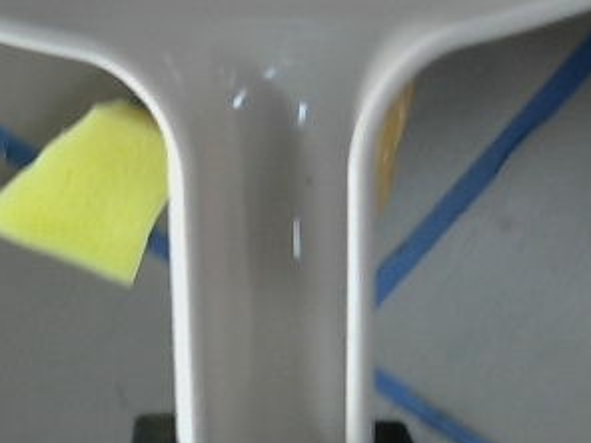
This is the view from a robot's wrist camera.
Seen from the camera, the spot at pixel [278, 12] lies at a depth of 151 mm.
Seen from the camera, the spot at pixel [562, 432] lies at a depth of 363 mm.
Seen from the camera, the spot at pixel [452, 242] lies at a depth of 338 mm.
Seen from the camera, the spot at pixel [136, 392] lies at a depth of 348 mm.
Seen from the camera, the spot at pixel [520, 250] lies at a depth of 339 mm.
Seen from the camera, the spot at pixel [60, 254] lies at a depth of 327 mm.
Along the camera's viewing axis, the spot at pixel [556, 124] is 326 mm out.
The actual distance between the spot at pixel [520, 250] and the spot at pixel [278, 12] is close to 210 mm.
